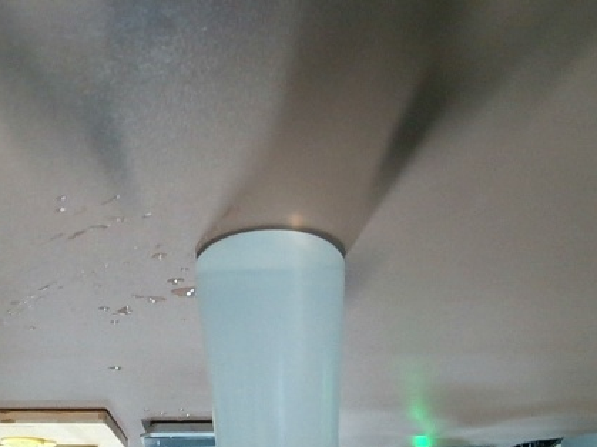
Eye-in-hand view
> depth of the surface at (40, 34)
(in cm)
13.5 cm
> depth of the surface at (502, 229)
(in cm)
25.6 cm
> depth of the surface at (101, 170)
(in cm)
19.0 cm
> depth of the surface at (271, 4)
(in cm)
13.6 cm
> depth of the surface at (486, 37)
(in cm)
15.2 cm
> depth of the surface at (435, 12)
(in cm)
14.3 cm
